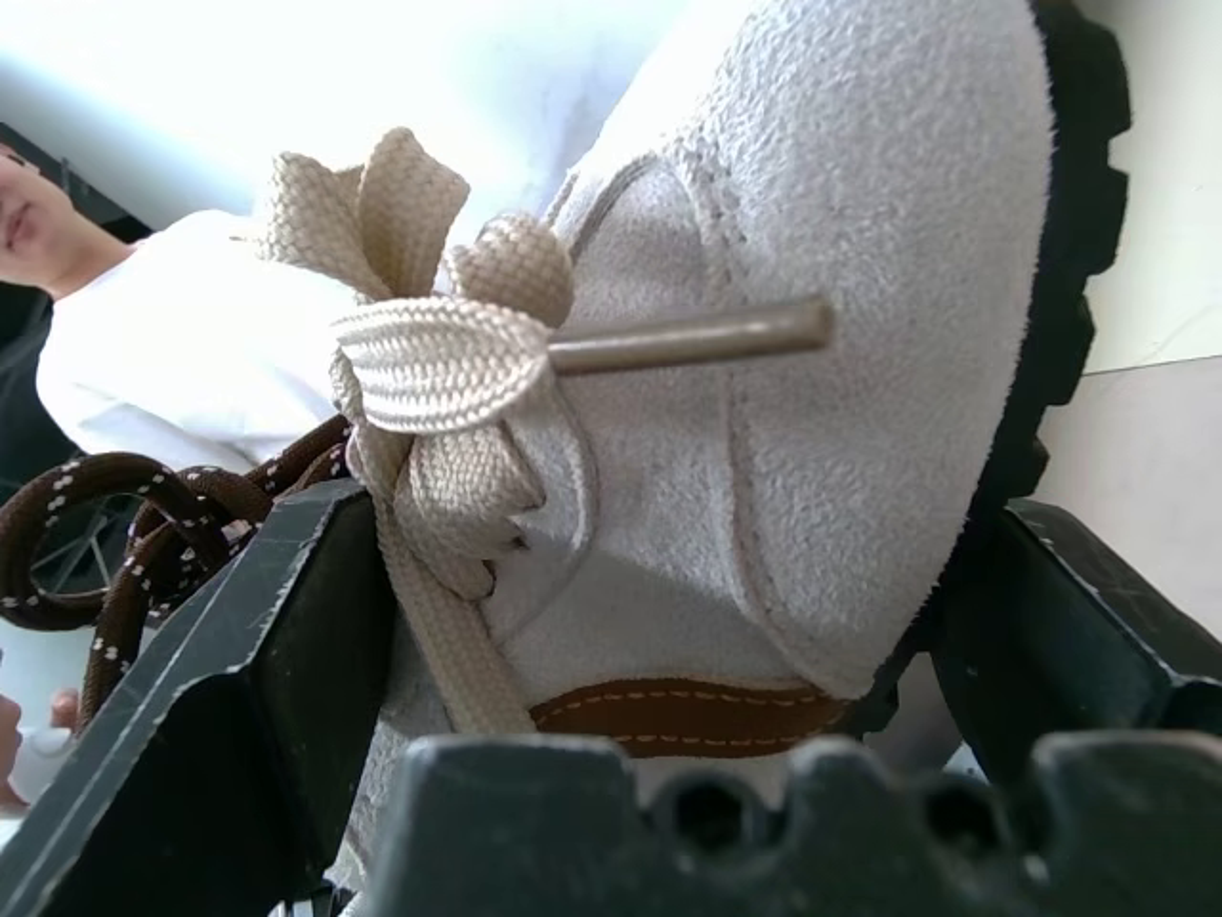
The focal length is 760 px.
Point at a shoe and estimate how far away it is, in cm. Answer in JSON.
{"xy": [669, 562], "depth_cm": 7.6}
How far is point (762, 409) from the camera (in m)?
0.070
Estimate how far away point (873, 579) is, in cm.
7.4
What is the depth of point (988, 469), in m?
0.080
